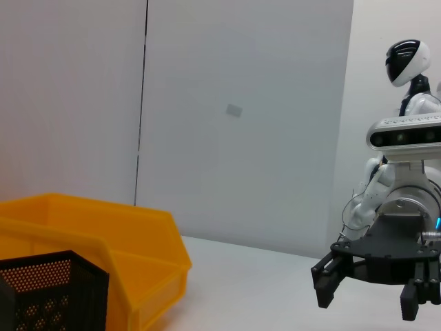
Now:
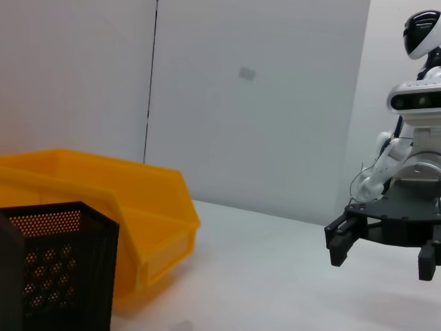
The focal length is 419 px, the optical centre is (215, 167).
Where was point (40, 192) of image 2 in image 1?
[31, 241]
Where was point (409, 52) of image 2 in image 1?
[392, 80]
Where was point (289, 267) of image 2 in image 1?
[282, 304]
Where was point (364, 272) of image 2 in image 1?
[357, 306]
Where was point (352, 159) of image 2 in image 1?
[343, 186]
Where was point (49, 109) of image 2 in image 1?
[40, 155]
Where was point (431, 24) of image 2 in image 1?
[412, 53]
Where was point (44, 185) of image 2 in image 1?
[35, 235]
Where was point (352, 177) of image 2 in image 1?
[343, 204]
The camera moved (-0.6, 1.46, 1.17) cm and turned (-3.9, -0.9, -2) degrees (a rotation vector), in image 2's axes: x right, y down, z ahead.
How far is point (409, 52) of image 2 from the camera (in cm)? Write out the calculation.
Match in image 1: (392, 80)
Lens distortion: small
Without the rotation = (392, 80) rotated by (3.9, 0.9, 2) degrees = (406, 56)
Parallax in y = 56 - 52 = 4 px, too small to triangulate
Estimated depth ≈ 189.0 cm
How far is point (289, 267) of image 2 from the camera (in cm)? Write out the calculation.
Match in image 1: (282, 304)
Lens distortion: small
Without the rotation = (282, 304) rotated by (3.9, 0.9, 2) degrees = (283, 276)
Parallax in y = 276 - 267 = 9 px, too small to triangulate
Estimated depth ≈ 57.5 cm
